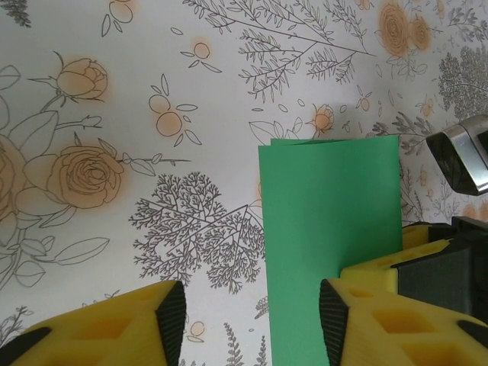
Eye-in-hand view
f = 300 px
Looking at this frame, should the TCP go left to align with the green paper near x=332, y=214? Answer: no
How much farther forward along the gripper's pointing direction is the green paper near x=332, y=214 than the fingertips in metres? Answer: 0.082
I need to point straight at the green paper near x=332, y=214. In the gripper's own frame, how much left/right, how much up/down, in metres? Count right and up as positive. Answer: [0.049, -0.022]
